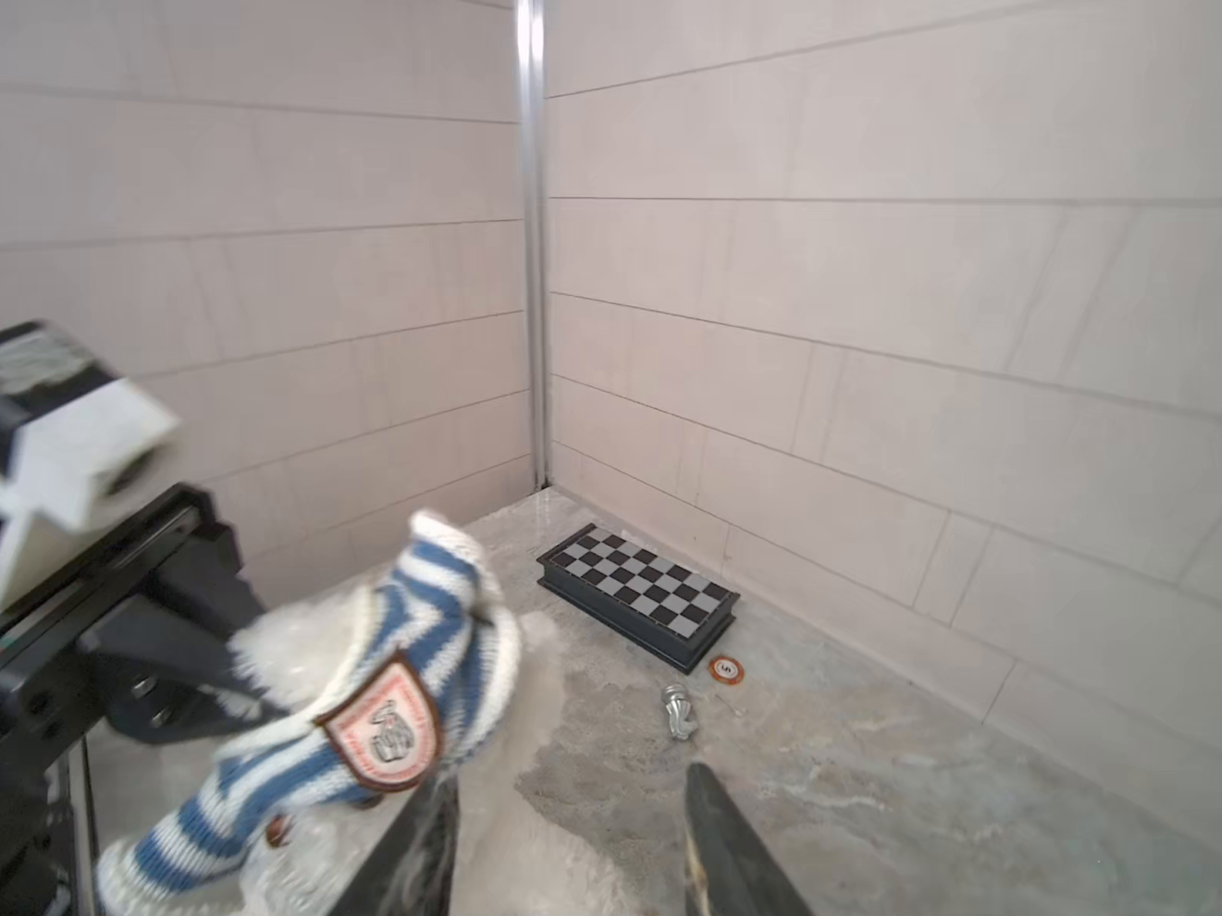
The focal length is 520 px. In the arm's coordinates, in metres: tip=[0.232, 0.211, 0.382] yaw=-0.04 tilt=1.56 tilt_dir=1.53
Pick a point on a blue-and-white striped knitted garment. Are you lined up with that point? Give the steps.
Blue-and-white striped knitted garment: pixel (433, 611)
Going straight down, the gripper lands: below the image
Offset right in the image: about -0.042 m
Offset up in the image: about 0.083 m
Image right, in the arm's axes = (cos(yaw), sin(yaw)) = (cos(-0.04), sin(-0.04)) = (0.999, -0.040)
Image up, in the arm's axes = (-sin(yaw), cos(yaw)) = (0.040, 0.999)
Move = offset right * image right + offset up * image up = -0.042 * (0.999, -0.040) + 0.083 * (0.040, 0.999) = (-0.039, 0.085) m
Target = tip + move = (0.232, 0.211) + (-0.039, 0.085) = (0.193, 0.296) m
Length of the move = sqrt((-0.039)^2 + 0.085^2) = 0.094 m
Lined up (within 0.02 m)? 0.094 >= 0.02, so no
